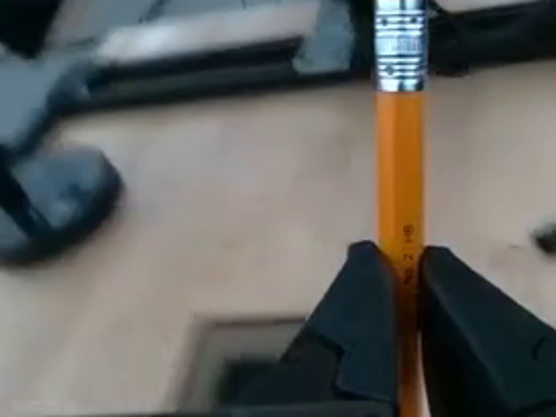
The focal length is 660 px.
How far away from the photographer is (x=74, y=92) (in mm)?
727

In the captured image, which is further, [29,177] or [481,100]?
[29,177]

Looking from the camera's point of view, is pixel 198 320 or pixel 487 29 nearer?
pixel 198 320

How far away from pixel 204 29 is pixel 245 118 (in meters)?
0.189

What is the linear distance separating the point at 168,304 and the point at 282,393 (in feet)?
1.412

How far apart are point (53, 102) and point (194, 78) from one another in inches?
6.47

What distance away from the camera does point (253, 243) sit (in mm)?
498

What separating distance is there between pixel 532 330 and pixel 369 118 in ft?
1.610

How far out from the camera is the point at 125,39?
0.796 m

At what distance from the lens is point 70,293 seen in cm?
52.6

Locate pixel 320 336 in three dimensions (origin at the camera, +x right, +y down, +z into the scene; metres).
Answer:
(0.005, 0.014, 0.075)

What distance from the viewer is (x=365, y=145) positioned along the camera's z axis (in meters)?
0.531

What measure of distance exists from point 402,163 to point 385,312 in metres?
0.024

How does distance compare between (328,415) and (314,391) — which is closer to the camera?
(328,415)

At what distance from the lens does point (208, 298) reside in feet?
1.559

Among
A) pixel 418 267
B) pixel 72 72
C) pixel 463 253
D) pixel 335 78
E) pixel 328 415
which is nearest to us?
pixel 328 415

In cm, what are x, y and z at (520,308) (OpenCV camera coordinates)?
(3.0, 1.2, 8.0)

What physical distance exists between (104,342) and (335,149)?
0.741 feet

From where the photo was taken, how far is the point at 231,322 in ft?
1.479

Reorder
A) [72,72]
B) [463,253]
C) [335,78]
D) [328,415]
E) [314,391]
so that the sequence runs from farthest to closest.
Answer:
[72,72] > [335,78] > [463,253] > [314,391] > [328,415]

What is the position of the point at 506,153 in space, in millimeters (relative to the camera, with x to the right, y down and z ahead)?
(169, -40, 472)

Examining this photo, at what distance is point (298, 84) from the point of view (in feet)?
2.025

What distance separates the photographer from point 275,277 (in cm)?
46.5
